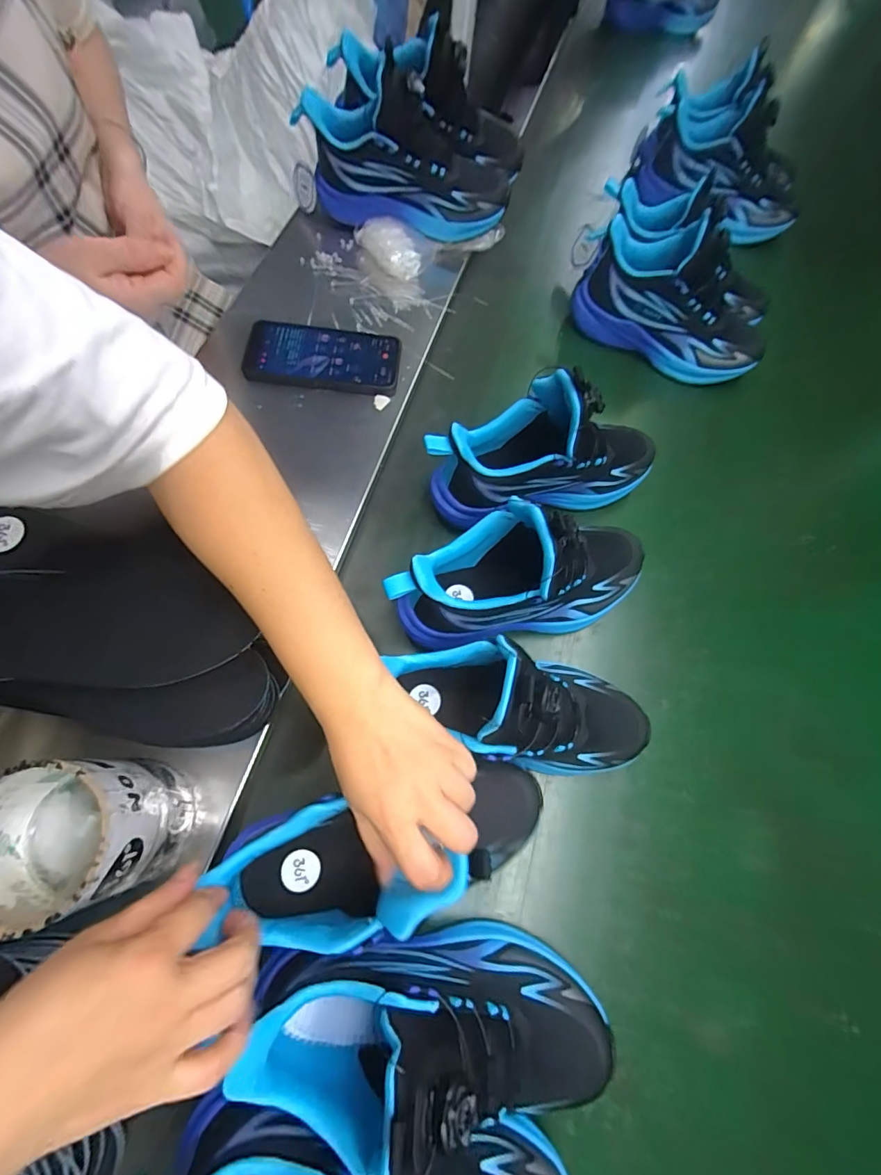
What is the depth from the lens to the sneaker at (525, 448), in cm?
45.1
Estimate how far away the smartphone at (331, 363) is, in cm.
51.3
